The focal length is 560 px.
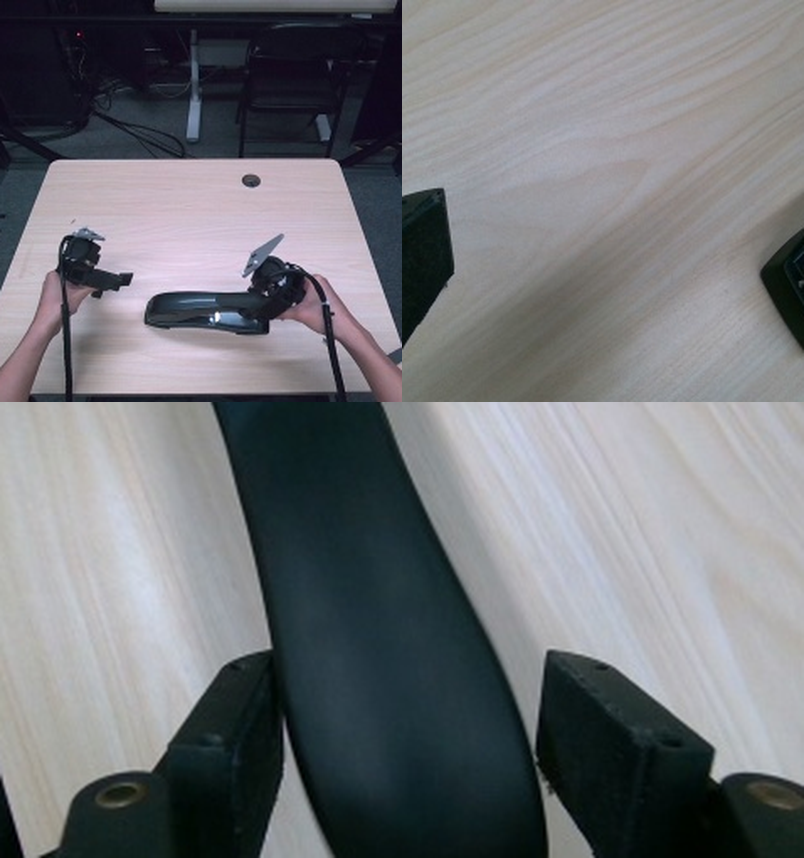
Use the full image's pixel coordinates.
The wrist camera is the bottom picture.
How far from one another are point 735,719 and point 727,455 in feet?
0.290

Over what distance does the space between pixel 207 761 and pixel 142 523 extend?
0.151 metres

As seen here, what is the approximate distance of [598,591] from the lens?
186 millimetres

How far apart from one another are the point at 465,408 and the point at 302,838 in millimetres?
155

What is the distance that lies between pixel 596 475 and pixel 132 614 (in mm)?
164

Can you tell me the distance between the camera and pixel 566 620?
0.184 meters

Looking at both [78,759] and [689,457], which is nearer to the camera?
[78,759]

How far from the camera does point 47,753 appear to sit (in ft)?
0.573

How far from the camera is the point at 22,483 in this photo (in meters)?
0.197

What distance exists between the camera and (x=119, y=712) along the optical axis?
17.8cm

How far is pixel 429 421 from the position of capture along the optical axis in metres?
0.201

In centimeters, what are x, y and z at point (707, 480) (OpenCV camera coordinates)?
(10.1, -4.9, 19.4)

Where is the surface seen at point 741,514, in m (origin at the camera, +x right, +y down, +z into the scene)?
(0.110, -0.038, 0.192)

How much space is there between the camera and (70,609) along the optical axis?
0.186m

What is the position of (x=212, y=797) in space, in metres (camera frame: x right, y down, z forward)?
(-0.024, 0.021, 0.068)

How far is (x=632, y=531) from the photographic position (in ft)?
0.625

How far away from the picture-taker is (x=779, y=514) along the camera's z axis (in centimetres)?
19.2

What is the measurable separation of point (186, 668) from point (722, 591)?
17.5cm

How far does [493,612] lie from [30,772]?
0.161m

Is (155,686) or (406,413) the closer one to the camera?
(155,686)
